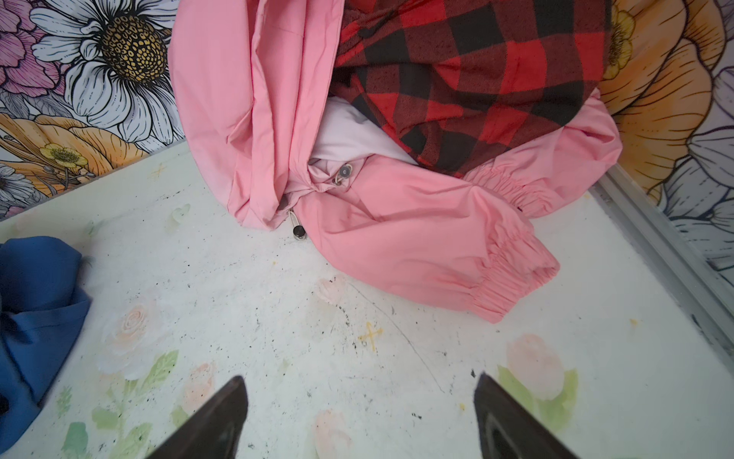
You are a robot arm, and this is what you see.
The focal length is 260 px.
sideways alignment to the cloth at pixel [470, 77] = right by 105 mm
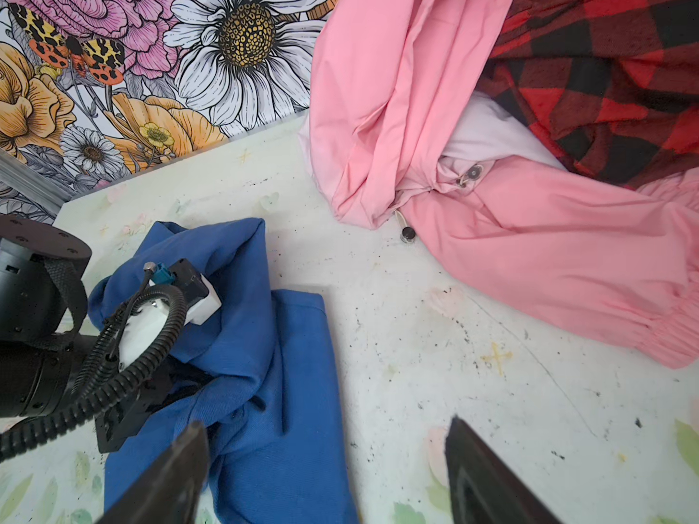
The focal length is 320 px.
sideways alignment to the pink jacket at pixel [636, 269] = right by 213 mm
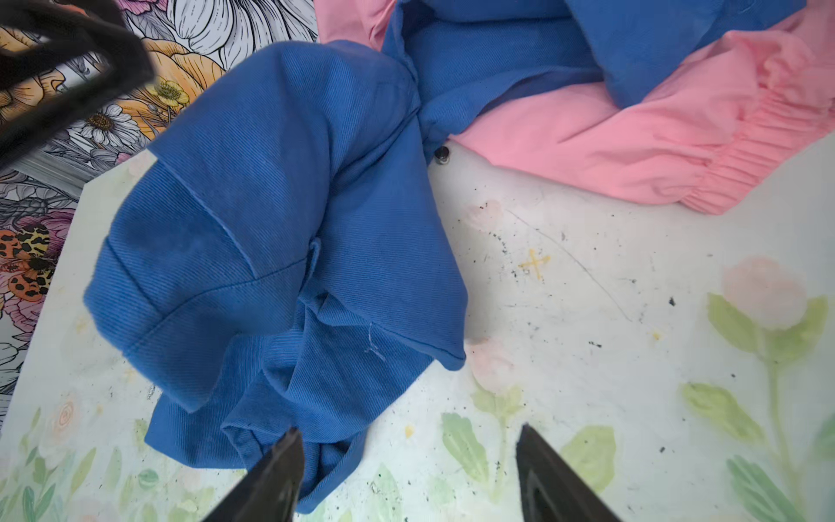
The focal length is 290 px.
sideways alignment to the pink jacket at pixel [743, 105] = right by 193 mm
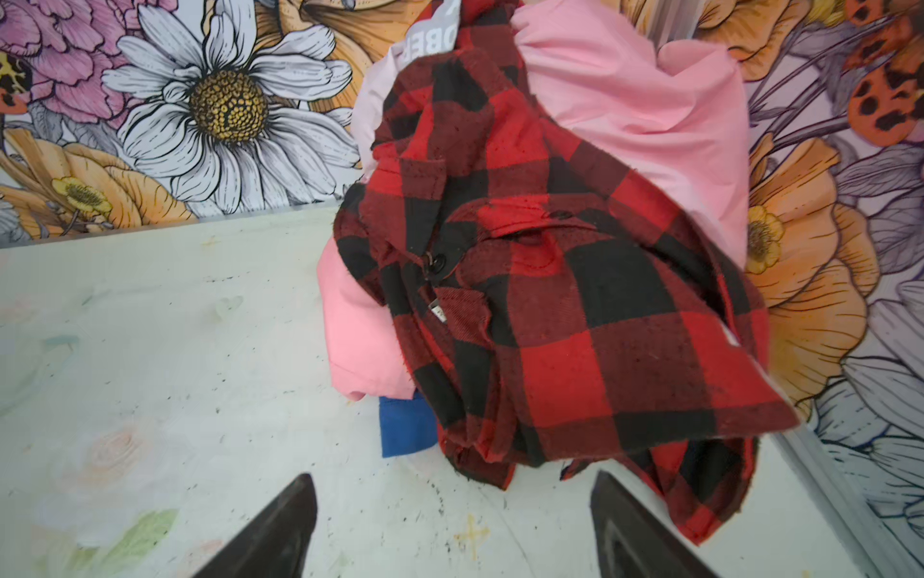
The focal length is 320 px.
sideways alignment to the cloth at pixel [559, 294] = right by 54 mm
